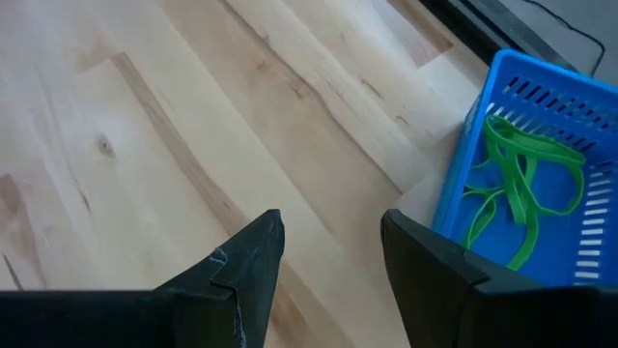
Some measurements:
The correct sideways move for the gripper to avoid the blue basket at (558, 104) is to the left.
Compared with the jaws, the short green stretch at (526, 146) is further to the right in the image.
